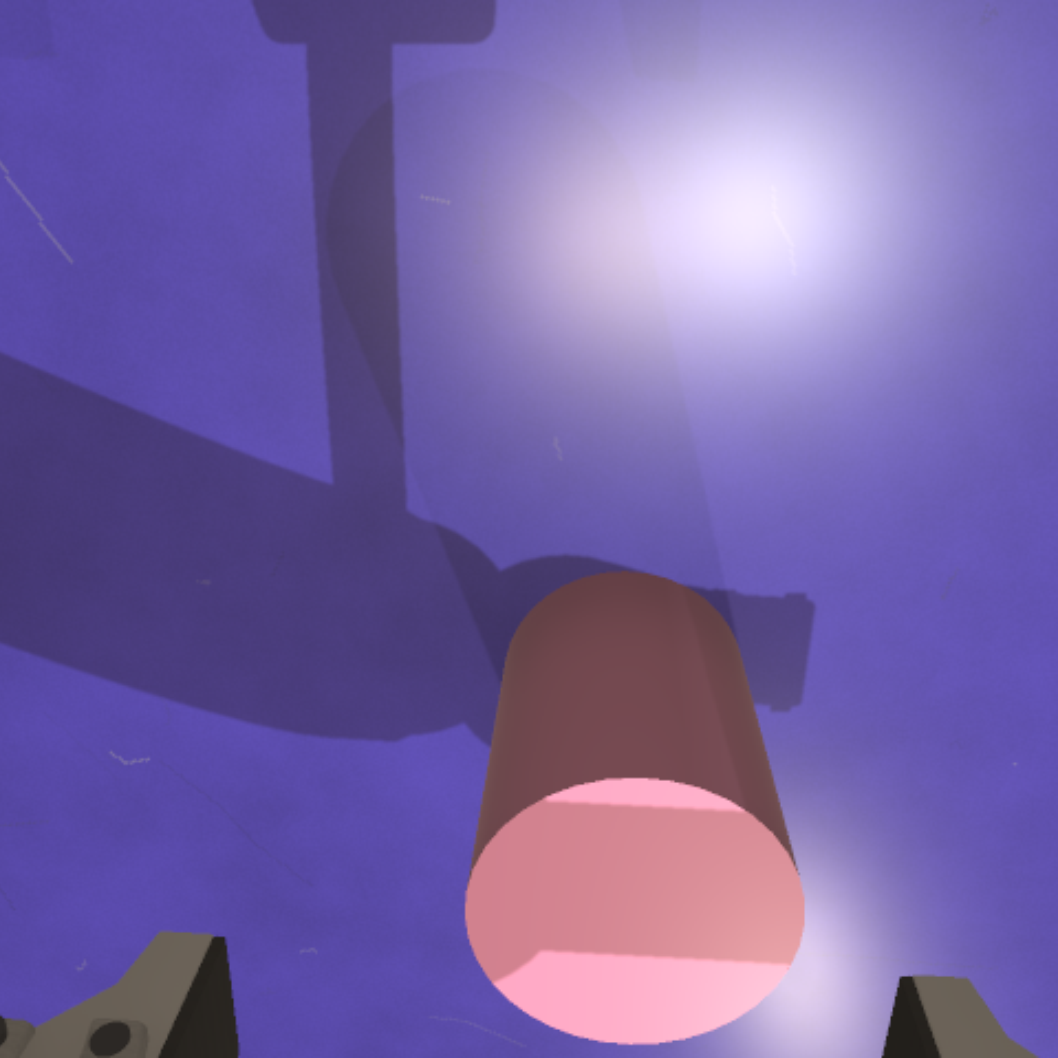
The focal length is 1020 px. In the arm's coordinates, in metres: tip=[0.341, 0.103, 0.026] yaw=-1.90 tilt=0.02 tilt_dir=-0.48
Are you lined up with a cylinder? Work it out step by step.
Cylinder: pixel (631, 821)
Going straight down, the gripper lands at: (563, 889)
Error right in the image ≈ 0.010 m
Error up in the image ≈ 0.014 m
Image right, in the arm's axes = (cos(yaw), sin(yaw)) = (cos(-1.90), sin(-1.90)) = (-0.323, -0.946)
Image up, in the arm's axes = (-sin(yaw), cos(yaw)) = (0.946, -0.323)
Move = error right × image right + error up × image up = 0.010 × (-0.323, -0.946) + 0.014 × (0.946, -0.323) = (0.010, -0.014) m
New position = tip + move = (0.341, 0.103) + (0.010, -0.014) = (0.351, 0.089) m
Distance to move = √(0.010² + (-0.014)²) = 0.017 m
Lined up (within 0.02 m)? 0.017 < 0.02, so yes
